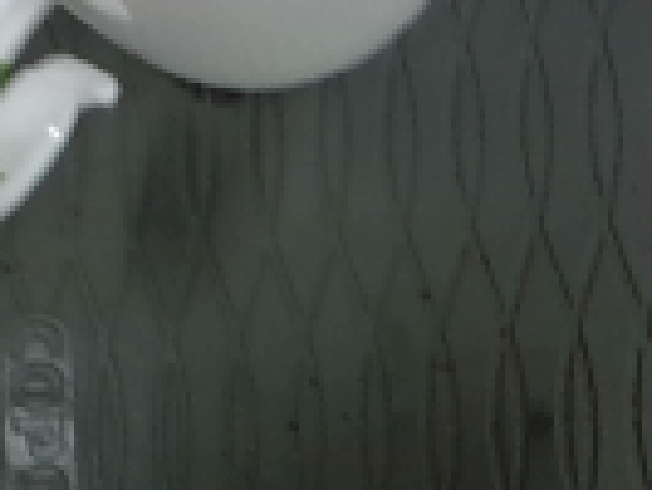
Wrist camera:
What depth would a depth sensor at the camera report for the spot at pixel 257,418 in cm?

21.9 cm

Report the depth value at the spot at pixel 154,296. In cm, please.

22.4 cm

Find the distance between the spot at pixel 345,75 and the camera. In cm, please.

22.6 cm

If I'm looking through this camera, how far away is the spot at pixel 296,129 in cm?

22.6 cm

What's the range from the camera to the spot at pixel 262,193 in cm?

22.5 cm

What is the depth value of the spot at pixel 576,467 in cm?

21.4 cm

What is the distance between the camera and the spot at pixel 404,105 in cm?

22.5 cm

